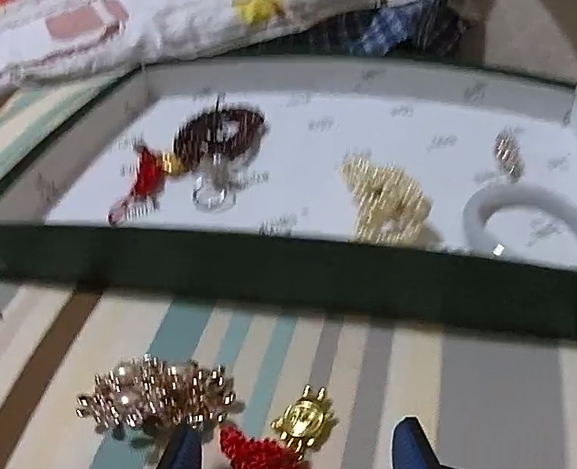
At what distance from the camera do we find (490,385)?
13.9cm

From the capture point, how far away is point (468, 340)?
15.4 centimetres

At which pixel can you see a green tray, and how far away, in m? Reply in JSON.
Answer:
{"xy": [324, 287], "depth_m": 0.160}

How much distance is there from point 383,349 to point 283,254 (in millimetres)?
48

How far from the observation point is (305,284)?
0.160 metres

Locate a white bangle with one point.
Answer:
[544, 222]

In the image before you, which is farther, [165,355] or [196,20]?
[196,20]

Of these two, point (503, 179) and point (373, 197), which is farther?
point (503, 179)

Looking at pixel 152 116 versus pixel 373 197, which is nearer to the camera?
pixel 373 197

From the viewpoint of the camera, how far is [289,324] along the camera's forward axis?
165 millimetres

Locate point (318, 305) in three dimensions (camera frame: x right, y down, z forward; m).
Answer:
(0.011, 0.026, 0.167)

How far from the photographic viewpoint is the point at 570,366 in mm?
141

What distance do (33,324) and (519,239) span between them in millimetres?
219

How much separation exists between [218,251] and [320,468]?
0.259 ft

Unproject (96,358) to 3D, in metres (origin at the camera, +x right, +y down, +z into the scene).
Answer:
(-0.072, 0.044, 0.158)

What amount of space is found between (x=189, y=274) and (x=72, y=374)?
58 mm

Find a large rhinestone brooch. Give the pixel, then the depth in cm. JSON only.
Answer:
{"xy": [158, 404], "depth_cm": 12.9}

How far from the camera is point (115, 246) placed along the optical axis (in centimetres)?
16.8

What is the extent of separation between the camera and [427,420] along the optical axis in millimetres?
131

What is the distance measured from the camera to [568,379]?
0.137 metres
